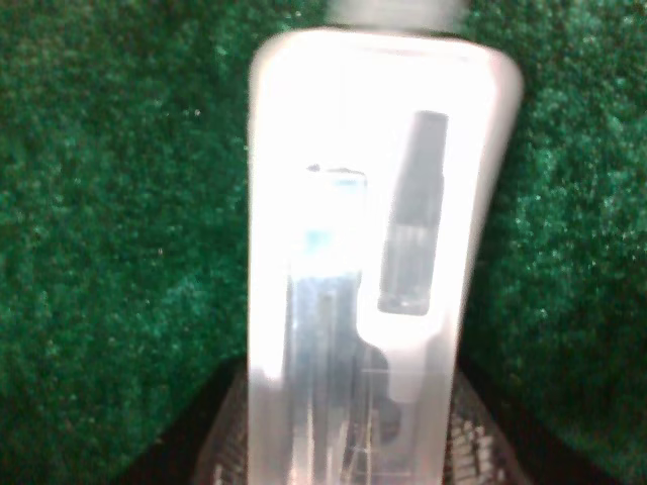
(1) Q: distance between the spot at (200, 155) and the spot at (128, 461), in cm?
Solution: 6.6 centimetres
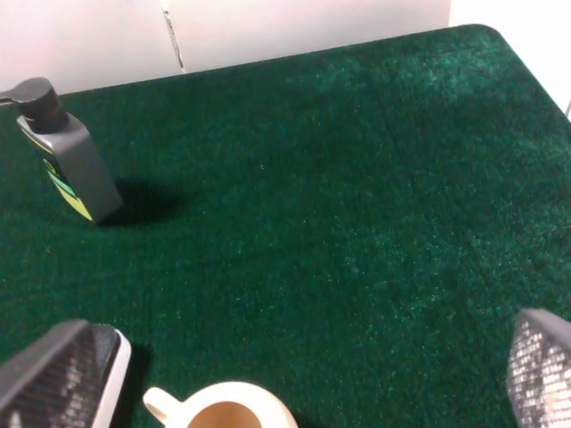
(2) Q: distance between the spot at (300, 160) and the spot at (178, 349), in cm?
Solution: 22.6 centimetres
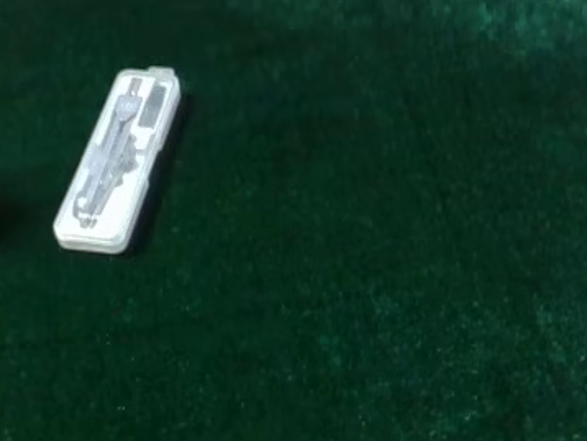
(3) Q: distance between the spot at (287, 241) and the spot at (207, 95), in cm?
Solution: 12.2 centimetres
